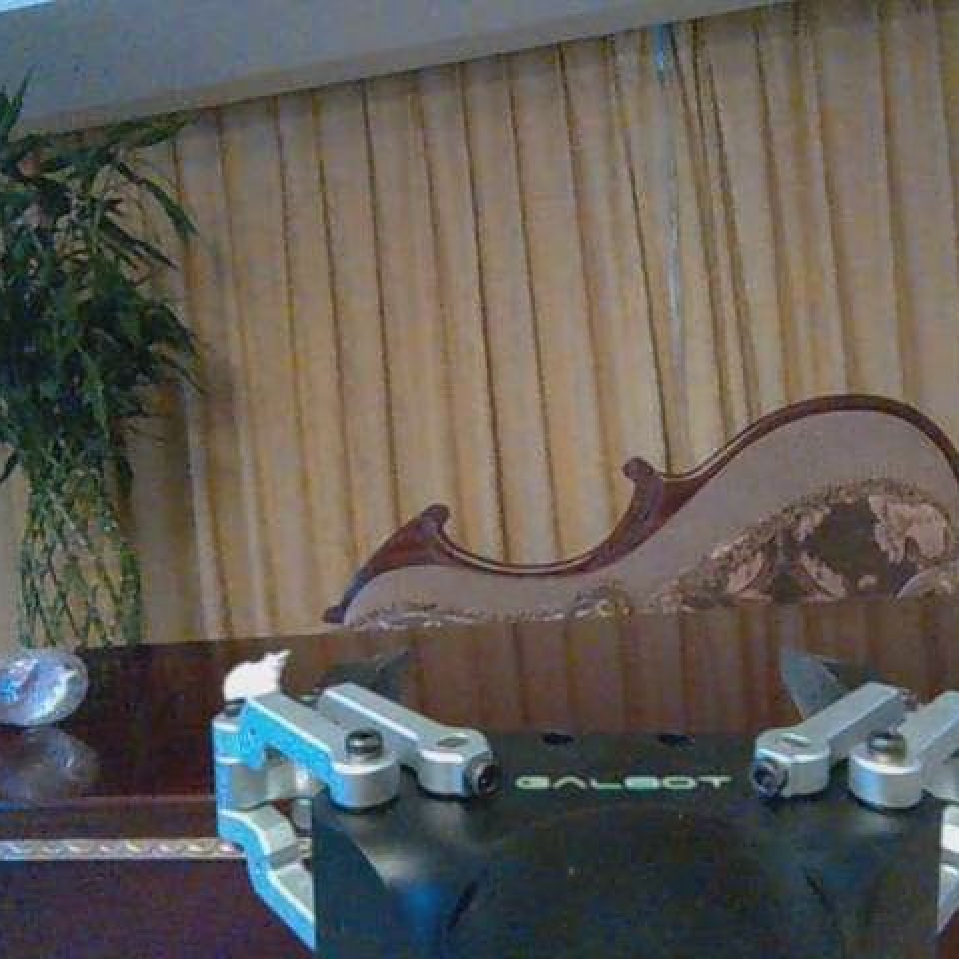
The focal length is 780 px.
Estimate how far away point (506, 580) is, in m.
2.084
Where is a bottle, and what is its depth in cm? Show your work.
Position in the image: (18, 688)
Opposite edges: (19, 650), (19, 728)
Span in the image = 728 − 650 = 78 px
Physical span ≈ 6.6 cm
Depth = focal length × physical span ÷ span in the image = 780 × 6.6 ÷ 78 = 66.0 cm
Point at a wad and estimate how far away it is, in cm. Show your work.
Position in the image: (258, 676)
Opposite edges: (222, 686), (283, 669)
Span in the image = √((283 − 222)² + (686 − 669)²) = 63 px
Physical span ≈ 5.2 cm
Depth = focal length × physical span ÷ span in the image = 780 × 5.2 ÷ 63 = 64.4 cm
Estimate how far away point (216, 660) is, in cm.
84.9
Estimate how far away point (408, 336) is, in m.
2.662
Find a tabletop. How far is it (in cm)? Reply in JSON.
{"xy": [728, 652], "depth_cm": 68.3}
